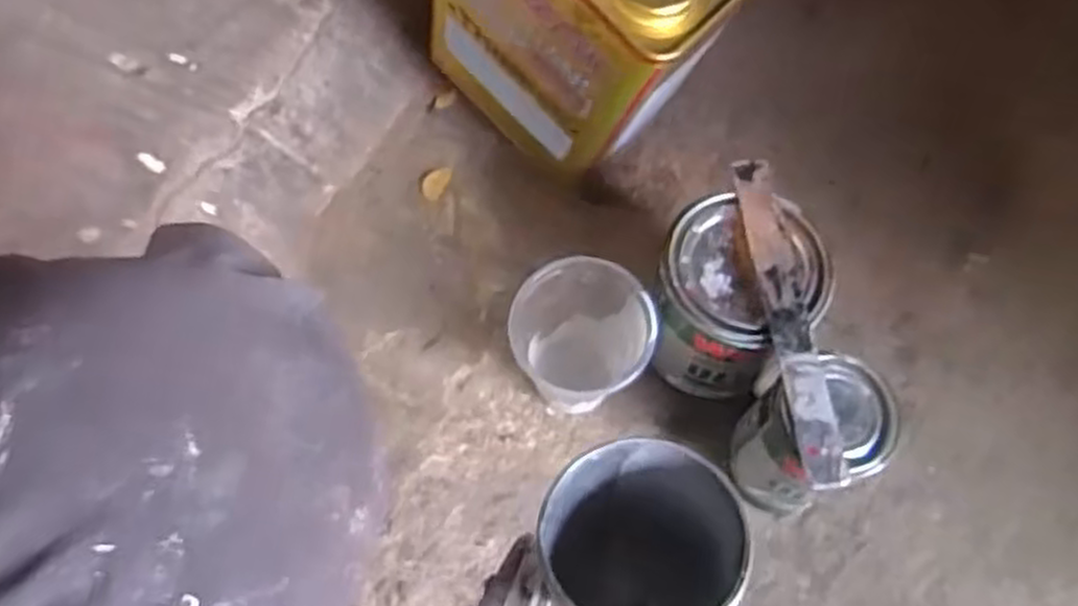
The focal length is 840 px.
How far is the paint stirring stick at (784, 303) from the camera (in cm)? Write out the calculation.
Edges: (747, 160), (829, 488)
Real span ≈ 19.9 cm
Apparent span = √((829 - 747)² + (488 - 160)²) = 338 px
Depth = focal length · real span / apparent span = 840 · 19.9 / 338 = 49.5 cm
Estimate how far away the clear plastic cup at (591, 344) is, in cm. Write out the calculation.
Edges: (582, 255), (582, 413)
Real span ≈ 10.6 cm
Apparent span = 413 - 255 = 158 px
Depth = focal length · real span / apparent span = 840 · 10.6 / 158 = 56.4 cm
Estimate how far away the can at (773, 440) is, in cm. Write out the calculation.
Edges: (731, 436), (898, 434)
Real span ≈ 10.5 cm
Apparent span = √((898 - 731)² + (436 - 434)²) = 167 px
Depth = focal length · real span / apparent span = 840 · 10.5 / 167 = 52.8 cm
